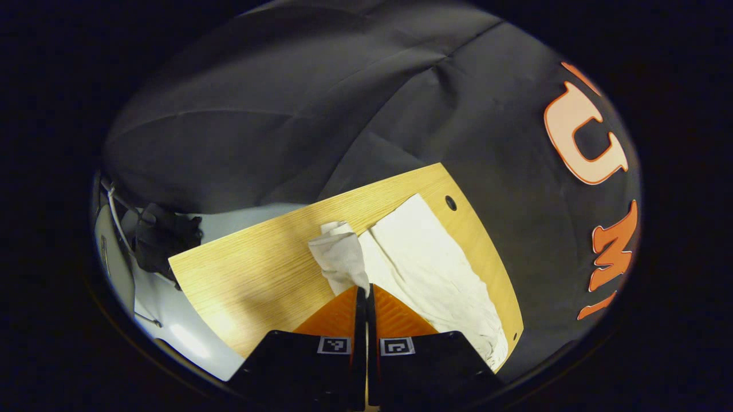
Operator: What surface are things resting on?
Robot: A light wooden table
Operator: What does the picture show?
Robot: A gripper with orange and black fingers holds part of a white cloth over a wooden tabletop, with dark fabric bearing orange and white letters behind it.
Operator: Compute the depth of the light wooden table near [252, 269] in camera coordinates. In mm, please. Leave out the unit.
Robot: 184
